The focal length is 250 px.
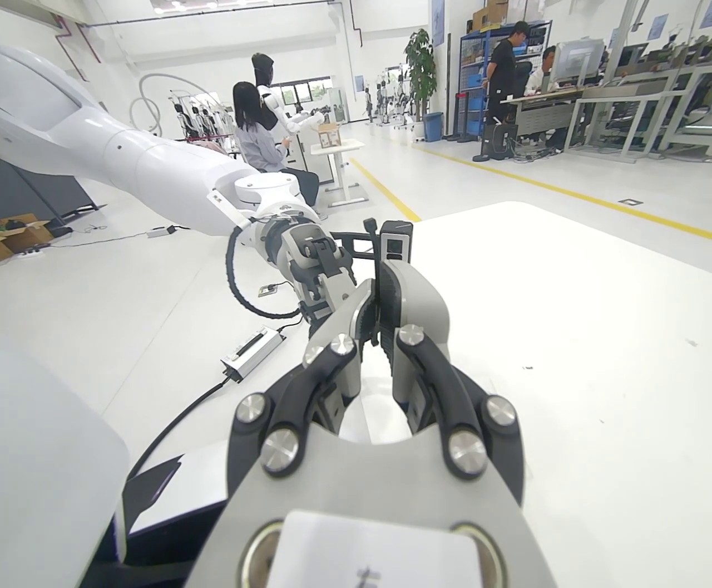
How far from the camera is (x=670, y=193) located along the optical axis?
208.4 centimetres

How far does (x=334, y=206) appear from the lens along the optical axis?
2.960 m

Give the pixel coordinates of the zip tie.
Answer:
(372, 234)

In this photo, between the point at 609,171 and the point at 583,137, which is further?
the point at 583,137

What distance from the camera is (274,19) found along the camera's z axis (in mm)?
4682

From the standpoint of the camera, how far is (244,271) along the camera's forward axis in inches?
78.90

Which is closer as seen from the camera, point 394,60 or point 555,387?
point 555,387

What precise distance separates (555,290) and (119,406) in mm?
1730

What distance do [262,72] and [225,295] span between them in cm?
217.9

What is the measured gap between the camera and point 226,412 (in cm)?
102.9

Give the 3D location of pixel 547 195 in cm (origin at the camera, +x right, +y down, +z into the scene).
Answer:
(168.9, -79.5, 245.4)

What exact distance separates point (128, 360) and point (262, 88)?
8.214ft

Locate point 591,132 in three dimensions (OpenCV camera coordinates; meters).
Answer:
(3.003, -2.011, 3.488)

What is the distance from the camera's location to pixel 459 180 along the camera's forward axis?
3131mm

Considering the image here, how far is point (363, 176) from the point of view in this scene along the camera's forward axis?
3.891 m

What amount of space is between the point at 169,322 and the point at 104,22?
621.2 centimetres

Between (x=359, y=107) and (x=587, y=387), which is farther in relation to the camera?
(x=359, y=107)

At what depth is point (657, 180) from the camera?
7.628ft

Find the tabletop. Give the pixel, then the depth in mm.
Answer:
(556, 312), 375 mm
